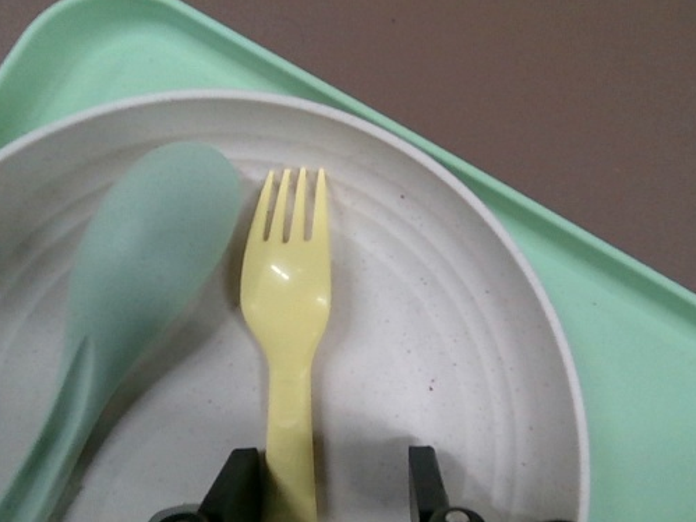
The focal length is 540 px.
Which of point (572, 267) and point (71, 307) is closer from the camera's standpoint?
point (71, 307)

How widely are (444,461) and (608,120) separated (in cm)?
12.6

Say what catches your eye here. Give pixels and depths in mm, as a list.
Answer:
- pale grey-green spoon [131, 292]: 142 mm
- plate [451, 346]: 163 mm
- pale-yellow fork [288, 317]: 153 mm

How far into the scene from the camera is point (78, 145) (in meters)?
0.15

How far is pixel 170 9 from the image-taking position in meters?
0.17

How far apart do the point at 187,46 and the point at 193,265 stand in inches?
3.09

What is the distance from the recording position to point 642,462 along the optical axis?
0.533ft

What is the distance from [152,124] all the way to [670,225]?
0.17m

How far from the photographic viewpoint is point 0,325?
0.511 ft

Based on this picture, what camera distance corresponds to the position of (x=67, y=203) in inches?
6.13

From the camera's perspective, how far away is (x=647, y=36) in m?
0.18

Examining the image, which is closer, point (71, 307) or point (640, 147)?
point (71, 307)

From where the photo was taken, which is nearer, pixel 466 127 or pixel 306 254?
pixel 306 254

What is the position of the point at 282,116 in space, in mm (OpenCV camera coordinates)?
(-18, -40, 153)

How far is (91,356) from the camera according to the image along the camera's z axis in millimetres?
144

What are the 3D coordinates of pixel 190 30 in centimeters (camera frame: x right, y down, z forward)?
(-4.9, -7.3, 17.4)

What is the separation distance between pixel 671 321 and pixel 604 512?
0.06m

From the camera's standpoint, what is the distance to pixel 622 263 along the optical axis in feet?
0.53
